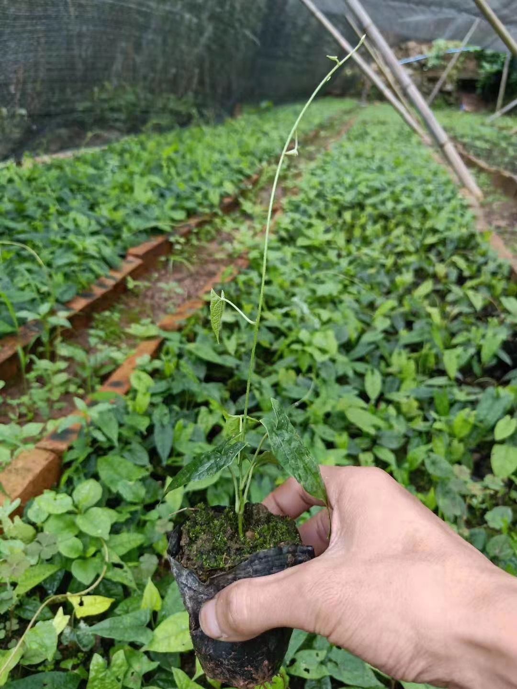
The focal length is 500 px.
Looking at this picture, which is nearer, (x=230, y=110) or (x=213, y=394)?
(x=213, y=394)

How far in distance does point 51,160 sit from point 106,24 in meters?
1.60

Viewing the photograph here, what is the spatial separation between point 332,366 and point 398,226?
226 cm

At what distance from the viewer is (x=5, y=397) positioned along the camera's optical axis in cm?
185

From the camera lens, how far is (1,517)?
1255mm

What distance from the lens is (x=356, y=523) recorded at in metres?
0.88

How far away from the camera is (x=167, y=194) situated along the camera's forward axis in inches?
143

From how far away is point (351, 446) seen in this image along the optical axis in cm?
176

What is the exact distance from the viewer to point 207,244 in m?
3.43

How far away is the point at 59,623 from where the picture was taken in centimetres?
113

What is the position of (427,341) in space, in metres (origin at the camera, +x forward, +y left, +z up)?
(2.40, -0.82, 0.02)

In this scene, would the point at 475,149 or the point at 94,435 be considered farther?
the point at 475,149

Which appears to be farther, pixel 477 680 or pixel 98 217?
pixel 98 217

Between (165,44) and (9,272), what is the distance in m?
4.75

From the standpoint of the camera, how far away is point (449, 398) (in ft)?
6.72

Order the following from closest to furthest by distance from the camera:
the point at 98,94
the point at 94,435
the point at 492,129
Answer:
the point at 94,435 → the point at 98,94 → the point at 492,129

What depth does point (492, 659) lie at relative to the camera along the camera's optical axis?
0.67 m

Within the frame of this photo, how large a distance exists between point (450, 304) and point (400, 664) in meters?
2.41

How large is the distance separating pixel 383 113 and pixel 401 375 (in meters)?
13.4

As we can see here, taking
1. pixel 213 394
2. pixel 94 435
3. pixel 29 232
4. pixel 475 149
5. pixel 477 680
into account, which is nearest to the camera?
pixel 477 680

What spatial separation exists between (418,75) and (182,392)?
20.6 meters

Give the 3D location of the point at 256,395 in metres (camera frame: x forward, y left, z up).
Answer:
(1.91, 0.01, -0.20)

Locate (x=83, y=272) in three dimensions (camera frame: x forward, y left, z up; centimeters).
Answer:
(251, 89, 37)
